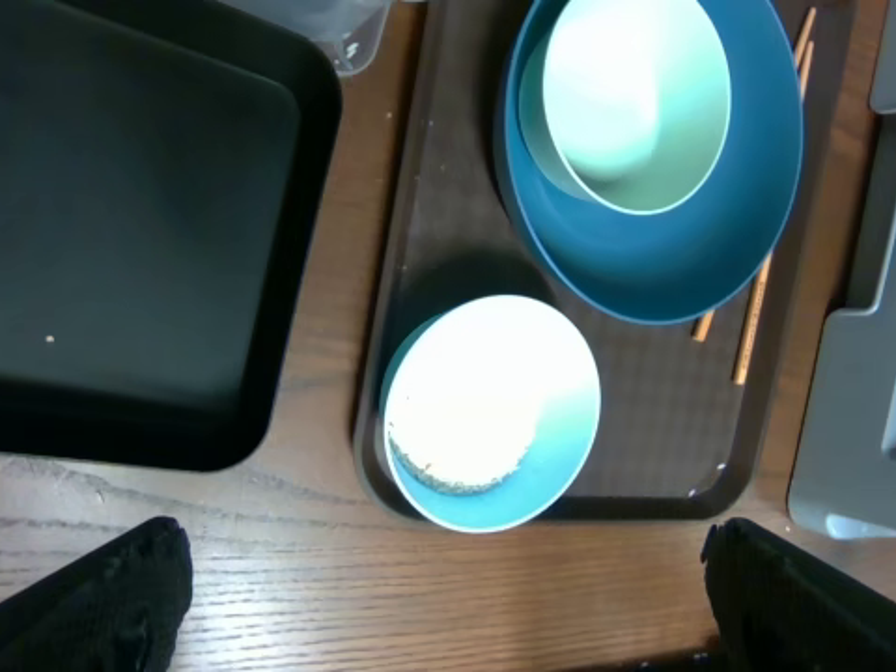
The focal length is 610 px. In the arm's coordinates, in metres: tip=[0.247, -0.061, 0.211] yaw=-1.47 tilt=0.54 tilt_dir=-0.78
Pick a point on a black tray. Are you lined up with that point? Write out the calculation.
Black tray: pixel (92, 137)
Where the gripper would land: (254, 358)
Error right in the picture ≈ -0.064 m
Error up in the picture ≈ 0.097 m
Picture right, in the arm's axes = (cos(yaw), sin(yaw)) = (cos(-1.47), sin(-1.47)) = (0.101, -0.995)
Picture up, in the arm's axes = (-sin(yaw), cos(yaw)) = (0.995, 0.101)
Move = error right × picture right + error up × picture up = -0.064 × (0.101, -0.995) + 0.097 × (0.995, 0.101) = (0.090, 0.073) m
Goal = tip + move = (0.247, -0.061) + (0.090, 0.073) = (0.337, 0.012) m
Length of the move = √(0.090² + 0.073²) = 0.116 m
Lined up (within 0.02 m)? 0.116 ≥ 0.02, so no
